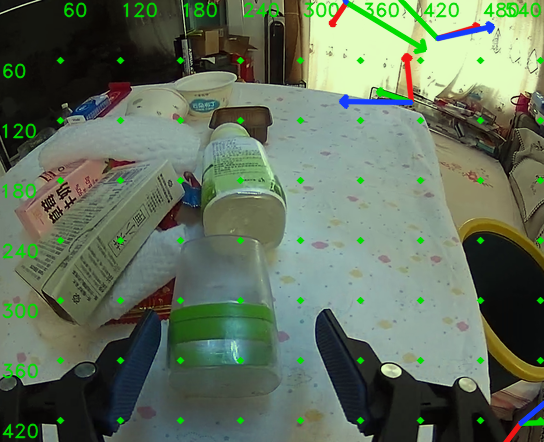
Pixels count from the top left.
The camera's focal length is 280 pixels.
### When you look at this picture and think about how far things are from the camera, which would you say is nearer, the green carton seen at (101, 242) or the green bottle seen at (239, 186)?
green carton

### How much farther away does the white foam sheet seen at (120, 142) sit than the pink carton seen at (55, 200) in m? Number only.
0.025

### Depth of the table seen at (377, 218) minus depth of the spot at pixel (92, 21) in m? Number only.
-0.861

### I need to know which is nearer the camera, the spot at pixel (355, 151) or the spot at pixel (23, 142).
spot at pixel (355, 151)

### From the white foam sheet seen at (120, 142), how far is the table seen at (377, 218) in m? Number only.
0.212

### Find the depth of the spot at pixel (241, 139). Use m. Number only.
0.210

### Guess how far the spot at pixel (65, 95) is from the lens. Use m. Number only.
1.170

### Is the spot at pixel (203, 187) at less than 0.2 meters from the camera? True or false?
True

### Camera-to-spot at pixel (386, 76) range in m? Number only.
2.289

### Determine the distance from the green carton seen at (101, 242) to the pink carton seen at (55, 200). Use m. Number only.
0.083

